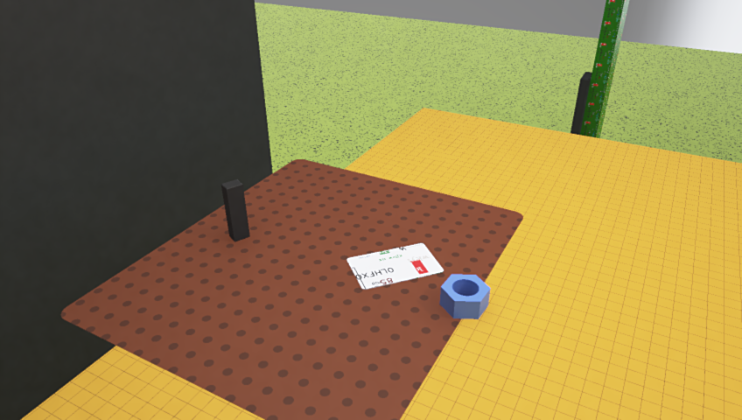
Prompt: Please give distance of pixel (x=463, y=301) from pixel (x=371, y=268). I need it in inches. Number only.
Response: 4.4

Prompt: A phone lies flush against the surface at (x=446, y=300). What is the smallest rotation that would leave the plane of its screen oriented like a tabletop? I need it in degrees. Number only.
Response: 89

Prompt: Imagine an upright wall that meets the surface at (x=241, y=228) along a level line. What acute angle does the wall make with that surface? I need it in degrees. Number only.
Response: 0

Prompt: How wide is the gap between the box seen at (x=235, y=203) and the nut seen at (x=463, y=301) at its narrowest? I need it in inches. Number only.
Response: 8.9

